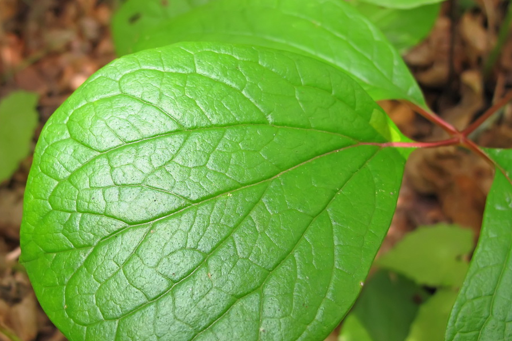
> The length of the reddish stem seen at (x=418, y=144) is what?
25 mm
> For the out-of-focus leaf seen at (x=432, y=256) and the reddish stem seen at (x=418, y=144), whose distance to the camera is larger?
the out-of-focus leaf
